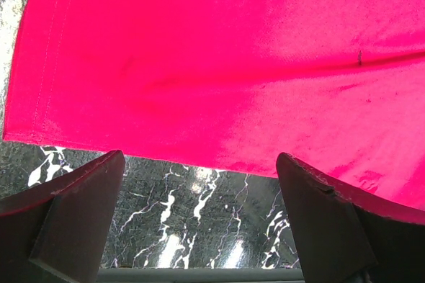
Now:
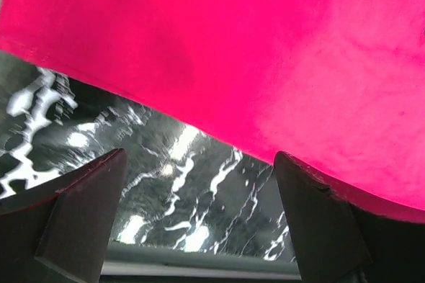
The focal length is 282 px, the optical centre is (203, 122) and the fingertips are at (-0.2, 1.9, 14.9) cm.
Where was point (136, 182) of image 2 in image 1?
[130, 218]
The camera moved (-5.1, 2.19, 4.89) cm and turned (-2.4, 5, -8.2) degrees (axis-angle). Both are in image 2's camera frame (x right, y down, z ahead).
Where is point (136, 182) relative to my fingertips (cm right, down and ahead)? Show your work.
Same point in image 1: (130, 218)
Lens distortion: small
With the camera's turn undone = (130, 218) rotated by (2.4, -5, 8.2) degrees = (92, 194)
Shift in x = 92 - 136 = -44 px
Pixels from centre = 92 - 203 = -111 px
Depth = (focal length * move right - pixels from centre * move ahead) / shift = (282 * (-5.1) - (-111) * 4.89) / (-44) = (-1438.2 - (-542.79)) / (-44) = -895.41 / (-44) = 20.4 cm
Right of the camera = (x - centre x) * depth / focal length = (136 - 203) * 20.4 / 282 = -4.8 cm
Down from the camera = (y - centre y) * depth / focal length = (182 - 122) * 20.4 / 282 = 4.3 cm
Offset = (right, down, depth) - fingertips = (-4.8, 4.3, 20.4) - (-0.2, 1.9, 14.9) = (-4.6, 2.4, 5.5) cm
Between the fingers? no
